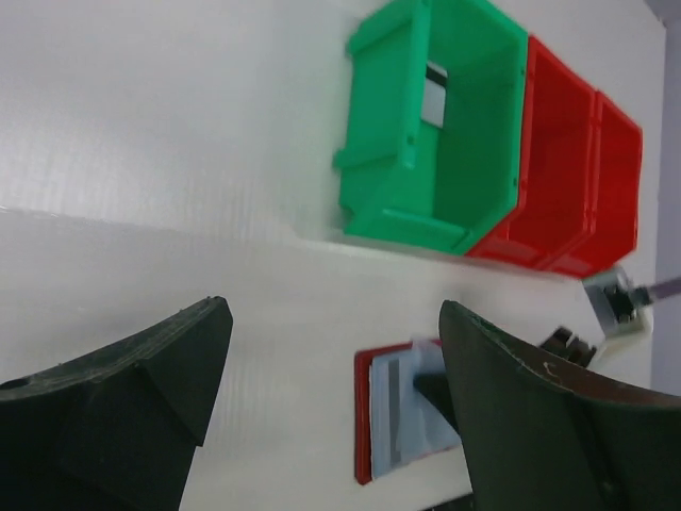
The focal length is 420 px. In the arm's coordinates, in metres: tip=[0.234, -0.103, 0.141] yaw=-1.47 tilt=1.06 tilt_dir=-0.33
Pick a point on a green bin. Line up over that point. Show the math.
Green bin: pixel (424, 185)
Going straight down, the gripper lands at: (212, 289)
Gap right in the picture ≈ 0.183 m
Gap up in the picture ≈ 0.086 m
Picture right, in the arm's axes = (cos(yaw), sin(yaw)) = (cos(-1.47), sin(-1.47)) = (0.101, -0.995)
Picture up, in the arm's axes = (-sin(yaw), cos(yaw)) = (0.995, 0.101)
Move = gap right * picture right + gap up * picture up = 0.183 * (0.101, -0.995) + 0.086 * (0.995, 0.101) = (0.104, -0.173) m
Goal = tip + move = (0.234, -0.103) + (0.104, -0.173) = (0.338, -0.276) m
Distance to move = sqrt(0.104^2 + (-0.173)^2) = 0.202 m
Lined up to begin with (within 0.02 m)? 0.202 >= 0.02, so no
